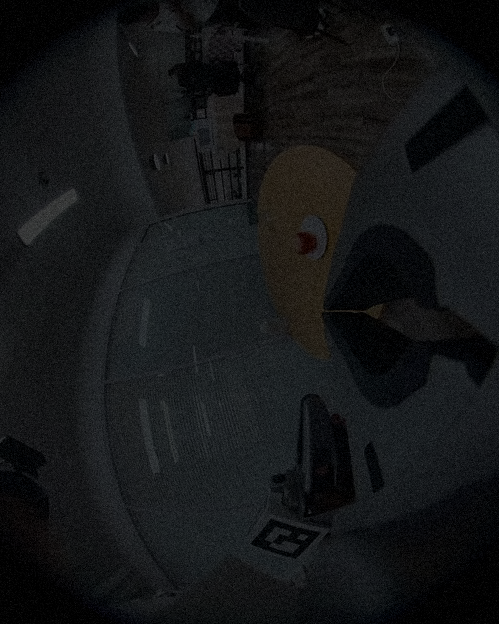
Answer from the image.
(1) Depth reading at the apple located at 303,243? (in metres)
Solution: That's 0.437 metres.
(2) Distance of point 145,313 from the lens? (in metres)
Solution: 1.246 metres from the camera.
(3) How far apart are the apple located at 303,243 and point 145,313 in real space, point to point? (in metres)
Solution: Straight line: 1.454 metres.
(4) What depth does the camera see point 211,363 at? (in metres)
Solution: 1.013 metres from the camera.
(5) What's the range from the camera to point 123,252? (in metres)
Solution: Close to 1.886 metres.
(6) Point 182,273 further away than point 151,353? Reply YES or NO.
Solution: YES.
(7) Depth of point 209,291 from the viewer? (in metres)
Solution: Close to 1.375 metres.
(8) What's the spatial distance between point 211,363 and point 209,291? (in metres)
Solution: Approximately 0.684 metres.
